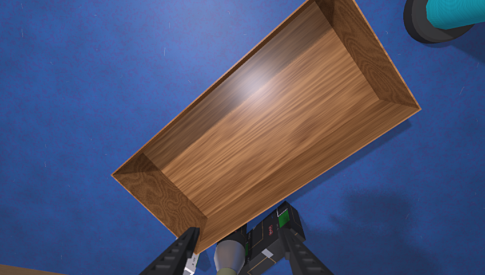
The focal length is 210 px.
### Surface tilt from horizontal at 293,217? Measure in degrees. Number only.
90

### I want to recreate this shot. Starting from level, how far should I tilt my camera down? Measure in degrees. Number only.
72

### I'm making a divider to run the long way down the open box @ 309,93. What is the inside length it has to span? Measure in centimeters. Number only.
36

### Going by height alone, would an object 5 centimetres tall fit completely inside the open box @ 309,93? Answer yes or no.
Yes.

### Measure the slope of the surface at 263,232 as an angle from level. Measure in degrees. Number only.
90

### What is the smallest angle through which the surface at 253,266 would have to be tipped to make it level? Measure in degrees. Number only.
0

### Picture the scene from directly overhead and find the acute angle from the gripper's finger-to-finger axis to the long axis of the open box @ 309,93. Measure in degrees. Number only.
41

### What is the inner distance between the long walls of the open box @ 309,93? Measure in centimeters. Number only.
17

